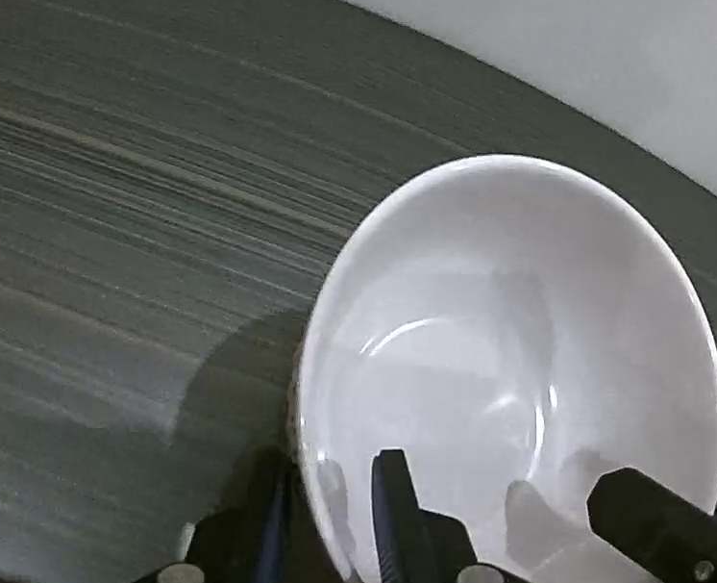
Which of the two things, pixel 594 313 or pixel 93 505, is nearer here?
pixel 594 313

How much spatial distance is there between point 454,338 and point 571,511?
0.205 ft

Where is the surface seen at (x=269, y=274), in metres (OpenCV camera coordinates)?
(-0.039, -0.007, 0.260)

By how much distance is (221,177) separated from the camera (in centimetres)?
26.7

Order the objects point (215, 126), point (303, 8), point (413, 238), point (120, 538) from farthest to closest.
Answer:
point (303, 8)
point (215, 126)
point (120, 538)
point (413, 238)

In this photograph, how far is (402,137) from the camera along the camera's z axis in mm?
314

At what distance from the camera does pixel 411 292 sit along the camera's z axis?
15.0cm

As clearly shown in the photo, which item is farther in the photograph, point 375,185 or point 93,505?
point 375,185

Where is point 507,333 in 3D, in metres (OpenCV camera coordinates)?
(0.041, 0.011, 0.159)

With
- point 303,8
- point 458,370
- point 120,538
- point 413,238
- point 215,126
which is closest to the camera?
point 413,238

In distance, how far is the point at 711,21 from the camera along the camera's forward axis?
292 millimetres

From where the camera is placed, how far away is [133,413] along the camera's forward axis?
22.0 centimetres

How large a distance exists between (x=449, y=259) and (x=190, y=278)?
0.453 ft

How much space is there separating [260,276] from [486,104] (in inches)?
7.40

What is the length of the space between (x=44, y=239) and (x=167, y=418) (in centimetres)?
9.4

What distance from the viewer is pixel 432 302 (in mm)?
153

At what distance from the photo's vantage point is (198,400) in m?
0.231

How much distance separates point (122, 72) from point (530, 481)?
0.861 ft

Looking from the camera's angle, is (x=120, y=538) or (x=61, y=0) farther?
(x=61, y=0)

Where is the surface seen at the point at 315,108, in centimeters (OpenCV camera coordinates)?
(-2.2, -9.6, 30.1)

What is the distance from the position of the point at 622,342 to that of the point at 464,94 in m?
0.237

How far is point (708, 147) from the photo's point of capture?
376 mm

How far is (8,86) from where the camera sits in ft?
0.813
